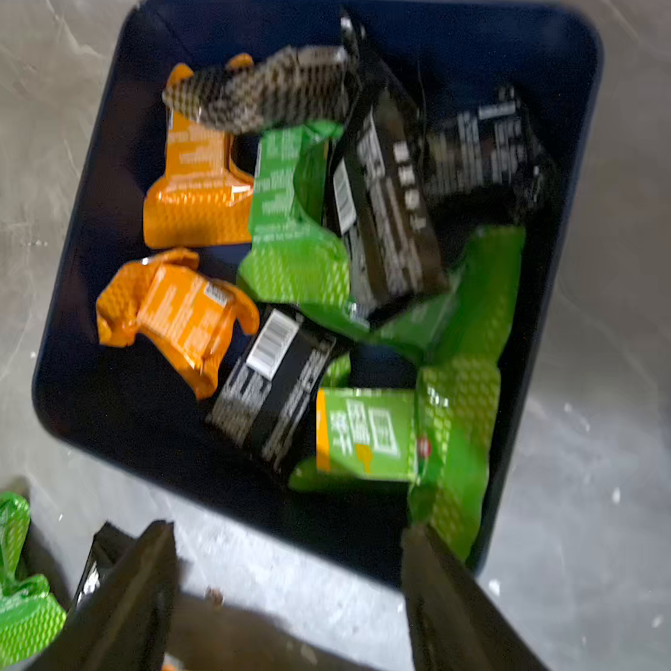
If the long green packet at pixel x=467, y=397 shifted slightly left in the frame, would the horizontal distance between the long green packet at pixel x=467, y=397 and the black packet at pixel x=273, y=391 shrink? yes
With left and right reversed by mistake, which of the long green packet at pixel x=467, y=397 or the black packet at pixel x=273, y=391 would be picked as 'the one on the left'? the long green packet
